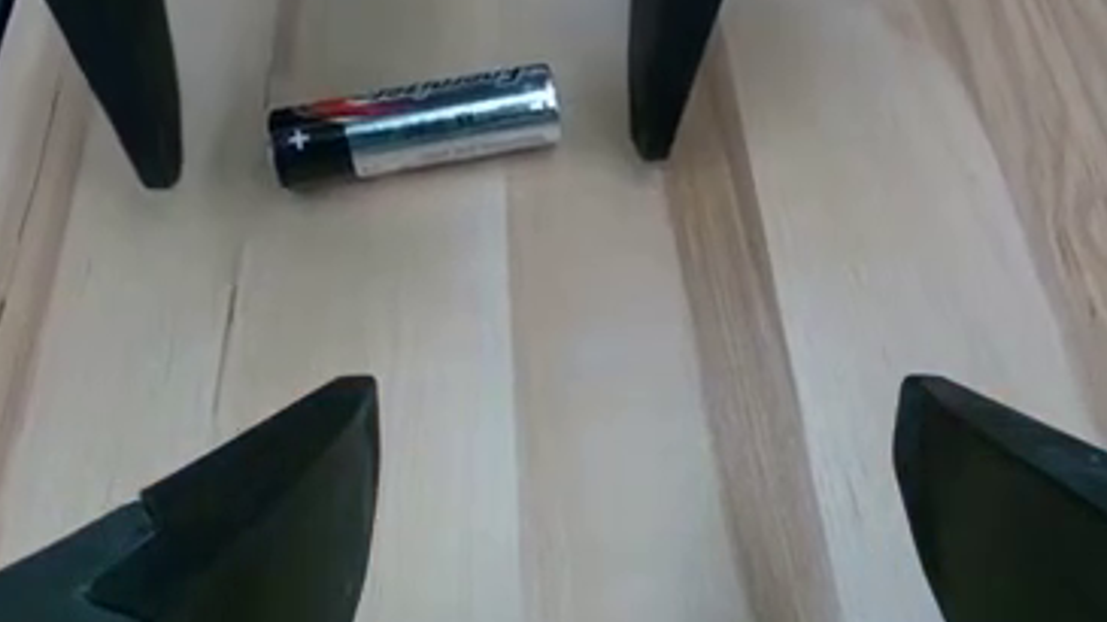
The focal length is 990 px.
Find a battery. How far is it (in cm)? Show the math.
Location: (465, 116)
Edge pixels: (271, 152), (557, 100)
Size in the image = sqrt((557 - 271)^2 + (152 - 100)^2) = 291 px
Real size: about 5.0 cm
Depth = focal length * real size / size in the image = 990 * 5.0 / 291 = 17.0 cm
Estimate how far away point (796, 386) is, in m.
0.154
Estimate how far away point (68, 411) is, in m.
0.156
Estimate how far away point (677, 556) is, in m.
0.141
